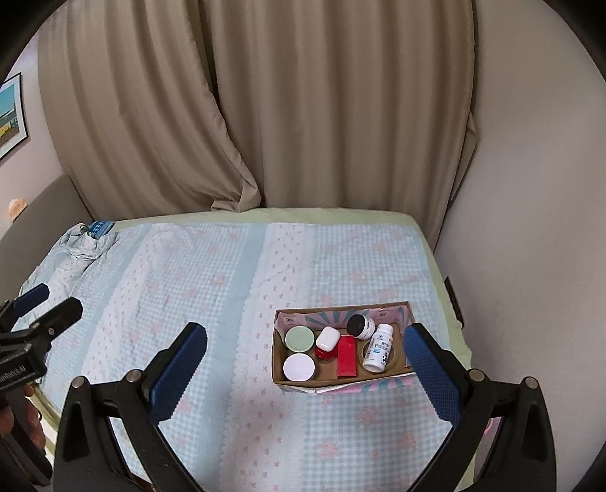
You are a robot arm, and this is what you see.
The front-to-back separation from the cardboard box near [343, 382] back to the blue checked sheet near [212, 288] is 28.1 centimeters.
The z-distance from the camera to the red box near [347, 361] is 47.0 centimeters.
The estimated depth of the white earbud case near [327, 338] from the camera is 49.5 centimeters.
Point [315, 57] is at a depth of 53.8 centimeters.
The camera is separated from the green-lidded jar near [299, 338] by 51.4 centimeters.
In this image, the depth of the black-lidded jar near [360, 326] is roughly 49.2 centimeters.
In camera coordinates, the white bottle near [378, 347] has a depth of 43.9 centimeters.
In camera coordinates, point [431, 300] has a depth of 59.4 centimeters.
